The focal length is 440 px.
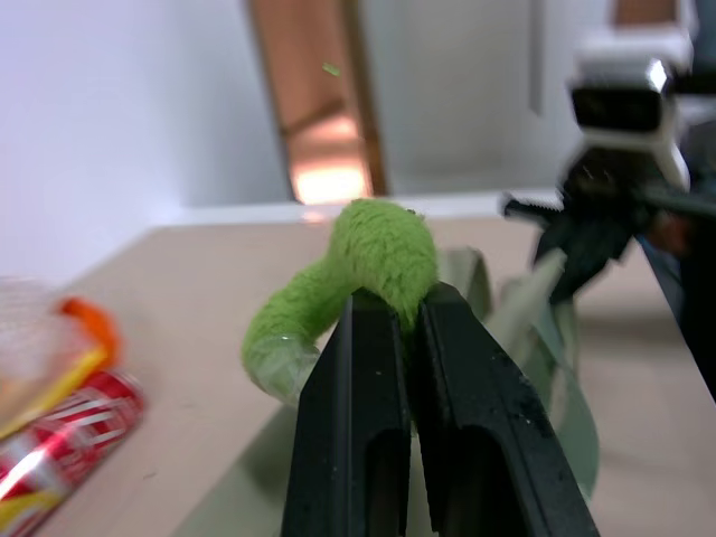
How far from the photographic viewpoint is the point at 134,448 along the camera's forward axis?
34.3 cm

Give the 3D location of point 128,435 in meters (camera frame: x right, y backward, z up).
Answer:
(-0.186, -0.355, -0.136)

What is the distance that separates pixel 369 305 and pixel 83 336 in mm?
329

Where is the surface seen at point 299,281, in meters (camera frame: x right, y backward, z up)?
(-0.015, -0.115, -0.003)

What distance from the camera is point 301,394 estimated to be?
65mm

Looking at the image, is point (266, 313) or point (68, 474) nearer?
point (266, 313)

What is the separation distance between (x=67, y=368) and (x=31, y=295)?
0.07 meters

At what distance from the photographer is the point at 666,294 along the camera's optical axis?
387mm

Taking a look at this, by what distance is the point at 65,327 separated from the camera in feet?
1.06

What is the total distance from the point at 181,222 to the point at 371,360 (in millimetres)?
803

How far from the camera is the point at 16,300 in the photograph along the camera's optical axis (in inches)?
12.49

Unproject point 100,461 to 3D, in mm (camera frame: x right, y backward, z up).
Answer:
(-197, -334, -148)

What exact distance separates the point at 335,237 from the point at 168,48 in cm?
91.5

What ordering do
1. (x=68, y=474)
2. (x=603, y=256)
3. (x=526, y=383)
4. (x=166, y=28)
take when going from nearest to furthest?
(x=526, y=383)
(x=603, y=256)
(x=68, y=474)
(x=166, y=28)

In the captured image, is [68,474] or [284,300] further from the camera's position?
[68,474]

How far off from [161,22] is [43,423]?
790 millimetres

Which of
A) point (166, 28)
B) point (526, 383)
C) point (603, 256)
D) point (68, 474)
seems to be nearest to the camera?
point (526, 383)

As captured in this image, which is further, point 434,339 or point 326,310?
point 326,310

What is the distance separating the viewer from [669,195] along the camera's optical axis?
221 millimetres

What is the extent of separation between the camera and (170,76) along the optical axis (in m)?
0.84

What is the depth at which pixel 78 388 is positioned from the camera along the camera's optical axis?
0.32 meters

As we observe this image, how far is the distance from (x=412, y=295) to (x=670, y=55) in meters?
0.20

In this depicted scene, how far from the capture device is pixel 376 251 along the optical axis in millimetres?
86
